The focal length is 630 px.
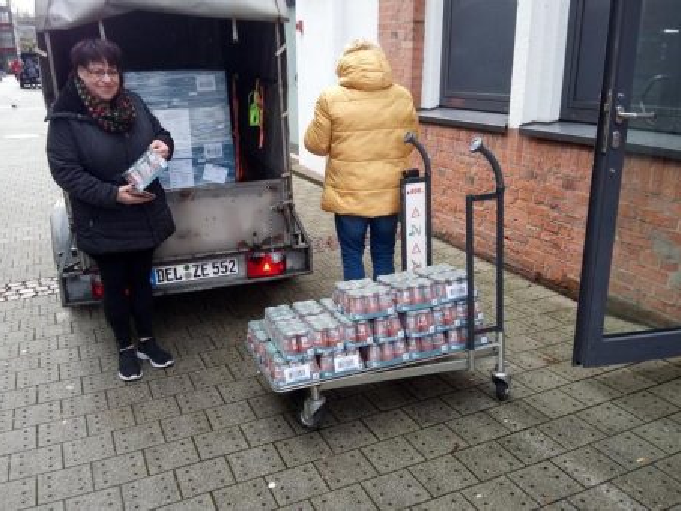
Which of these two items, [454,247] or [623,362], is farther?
[454,247]

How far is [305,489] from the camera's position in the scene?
2.84 m

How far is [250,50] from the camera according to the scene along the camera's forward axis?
512 cm

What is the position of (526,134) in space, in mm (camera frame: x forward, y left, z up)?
(5130, -1492, 971)

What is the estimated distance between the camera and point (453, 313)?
11.3 ft

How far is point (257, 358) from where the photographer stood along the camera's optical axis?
3.38 metres

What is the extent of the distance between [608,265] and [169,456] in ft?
8.44

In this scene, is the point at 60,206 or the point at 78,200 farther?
the point at 60,206

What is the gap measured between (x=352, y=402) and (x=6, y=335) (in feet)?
8.89

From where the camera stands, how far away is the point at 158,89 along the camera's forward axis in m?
4.54

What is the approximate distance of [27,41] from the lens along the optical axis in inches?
2574

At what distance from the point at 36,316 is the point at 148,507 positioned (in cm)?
274

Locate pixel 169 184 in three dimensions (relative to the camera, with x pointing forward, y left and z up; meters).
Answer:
(4.61, 1.26, 0.53)

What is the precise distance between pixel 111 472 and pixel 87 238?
1.29 metres

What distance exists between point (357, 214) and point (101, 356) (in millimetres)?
1959

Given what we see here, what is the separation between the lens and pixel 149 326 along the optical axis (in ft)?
13.3

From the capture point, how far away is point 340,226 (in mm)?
4237

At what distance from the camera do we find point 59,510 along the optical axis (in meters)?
2.71

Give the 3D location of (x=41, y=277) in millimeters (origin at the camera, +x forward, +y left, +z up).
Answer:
(5798, 2792, -203)

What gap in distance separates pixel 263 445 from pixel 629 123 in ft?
8.32

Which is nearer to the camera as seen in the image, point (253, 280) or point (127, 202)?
point (127, 202)

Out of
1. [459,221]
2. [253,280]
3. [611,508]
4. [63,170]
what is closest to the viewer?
[611,508]

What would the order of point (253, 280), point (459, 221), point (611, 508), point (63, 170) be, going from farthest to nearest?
point (459, 221), point (253, 280), point (63, 170), point (611, 508)
